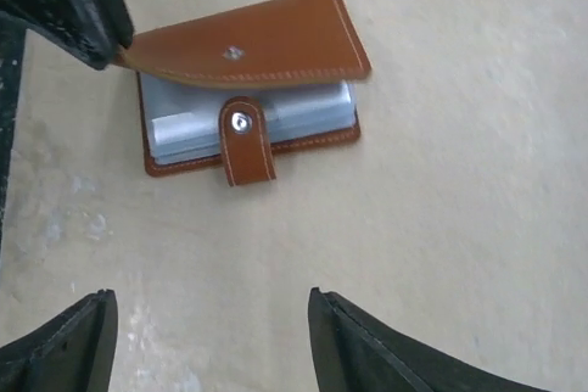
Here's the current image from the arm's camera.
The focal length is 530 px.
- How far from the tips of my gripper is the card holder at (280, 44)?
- Around 4.3 in, I'd say.
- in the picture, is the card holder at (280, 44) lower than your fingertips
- No.
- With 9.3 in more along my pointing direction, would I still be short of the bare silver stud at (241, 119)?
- No
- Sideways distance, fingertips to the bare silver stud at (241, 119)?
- Around 0.4 in right.
